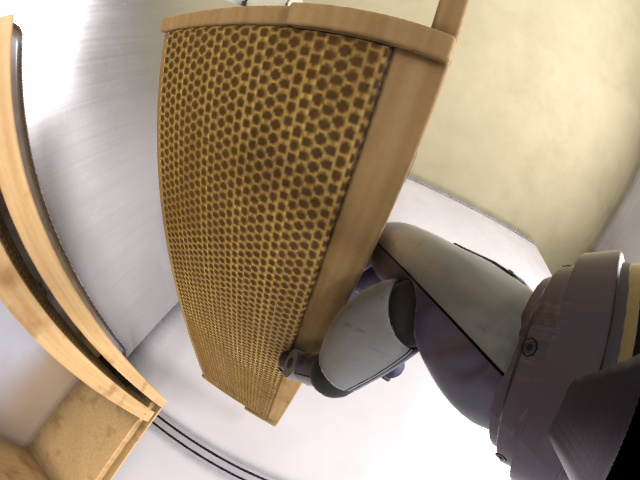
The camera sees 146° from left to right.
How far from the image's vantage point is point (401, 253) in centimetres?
9.3

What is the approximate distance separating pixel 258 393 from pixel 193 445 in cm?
26.1

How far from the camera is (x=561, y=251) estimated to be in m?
1.460

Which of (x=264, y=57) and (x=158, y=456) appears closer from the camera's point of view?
(x=264, y=57)

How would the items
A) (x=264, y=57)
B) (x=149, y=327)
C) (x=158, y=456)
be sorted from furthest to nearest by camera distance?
1. (x=149, y=327)
2. (x=158, y=456)
3. (x=264, y=57)

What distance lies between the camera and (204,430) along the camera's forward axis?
34.2 cm

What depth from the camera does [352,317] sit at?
86 mm

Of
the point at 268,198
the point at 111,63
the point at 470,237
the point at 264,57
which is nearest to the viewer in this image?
the point at 264,57

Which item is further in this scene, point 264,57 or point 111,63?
point 111,63

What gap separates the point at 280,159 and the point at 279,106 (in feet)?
0.068

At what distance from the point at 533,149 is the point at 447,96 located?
2.396 ft

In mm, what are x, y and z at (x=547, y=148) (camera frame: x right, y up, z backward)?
(1603, 645, -1175)

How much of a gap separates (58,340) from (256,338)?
6.87 inches

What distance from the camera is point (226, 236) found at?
0.128m

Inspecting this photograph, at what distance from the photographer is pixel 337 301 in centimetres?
12.0

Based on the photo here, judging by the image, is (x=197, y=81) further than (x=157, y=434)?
No

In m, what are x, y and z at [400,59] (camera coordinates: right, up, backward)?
(0.025, 0.055, -0.061)

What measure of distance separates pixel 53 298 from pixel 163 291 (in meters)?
0.269

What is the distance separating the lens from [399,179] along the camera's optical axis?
80 mm

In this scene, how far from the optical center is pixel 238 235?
0.123m

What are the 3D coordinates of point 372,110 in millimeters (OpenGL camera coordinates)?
(17, 42, -73)

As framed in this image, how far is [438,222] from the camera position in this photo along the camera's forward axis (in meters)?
1.235

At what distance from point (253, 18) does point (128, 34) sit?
0.277 meters
